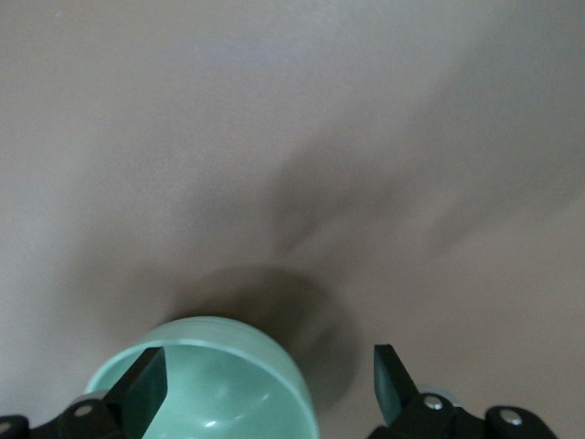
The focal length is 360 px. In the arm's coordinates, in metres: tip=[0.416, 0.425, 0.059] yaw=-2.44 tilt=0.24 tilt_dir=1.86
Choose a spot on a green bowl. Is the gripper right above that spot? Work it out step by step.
Green bowl: at (211, 389)
Going straight down, the gripper lands at: (285, 284)
Offset right in the picture ≈ -0.050 m
Offset up in the picture ≈ -0.074 m
Picture right, in the arm's axes = (cos(yaw), sin(yaw)) = (cos(-2.44), sin(-2.44)) = (-0.764, -0.645)
Picture up, in the arm's axes = (-sin(yaw), cos(yaw)) = (0.645, -0.764)
Move = offset right × picture right + offset up × picture up = -0.050 × (-0.764, -0.645) + (-0.074) × (0.645, -0.764) = (-0.010, 0.089) m
Target = tip + move = (0.416, 0.425) + (-0.010, 0.089) = (0.406, 0.514) m
Distance to move = √((-0.010)² + 0.089²) = 0.090 m
Lined up (within 0.02 m)? 0.090 ≥ 0.02, so no
